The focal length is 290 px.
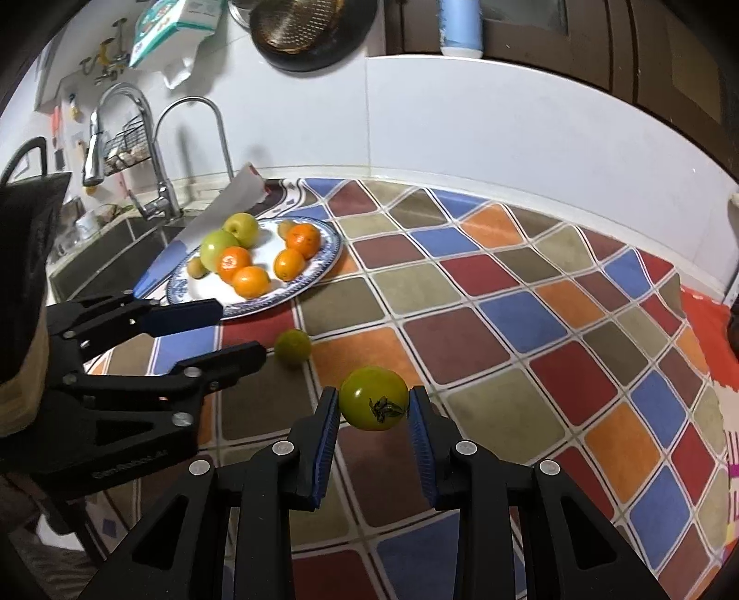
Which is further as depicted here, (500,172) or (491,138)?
(500,172)

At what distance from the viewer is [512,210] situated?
0.331 metres

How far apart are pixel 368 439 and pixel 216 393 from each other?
120 mm

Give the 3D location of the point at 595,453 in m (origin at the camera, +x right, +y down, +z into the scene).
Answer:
(0.155, 0.095, 0.136)

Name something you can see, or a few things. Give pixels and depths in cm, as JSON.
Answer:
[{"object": "plate", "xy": [323, 273], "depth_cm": 26.8}]

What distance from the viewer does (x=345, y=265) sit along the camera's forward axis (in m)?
0.303

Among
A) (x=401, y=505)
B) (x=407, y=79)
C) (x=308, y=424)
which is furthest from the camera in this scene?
(x=407, y=79)

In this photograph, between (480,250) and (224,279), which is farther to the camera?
(480,250)

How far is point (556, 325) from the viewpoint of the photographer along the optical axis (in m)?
0.228

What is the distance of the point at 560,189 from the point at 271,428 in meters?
0.436

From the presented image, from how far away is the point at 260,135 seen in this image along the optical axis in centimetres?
42.8

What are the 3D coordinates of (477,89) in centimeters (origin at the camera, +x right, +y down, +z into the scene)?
(13.6, -29.8, 26.6)

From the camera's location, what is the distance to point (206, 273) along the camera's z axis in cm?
30.4

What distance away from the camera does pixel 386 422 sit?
0.106m

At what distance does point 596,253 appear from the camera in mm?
295

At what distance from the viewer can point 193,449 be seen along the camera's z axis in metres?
0.080

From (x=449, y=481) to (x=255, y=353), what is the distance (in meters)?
0.113

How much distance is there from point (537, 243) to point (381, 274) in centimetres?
22.4
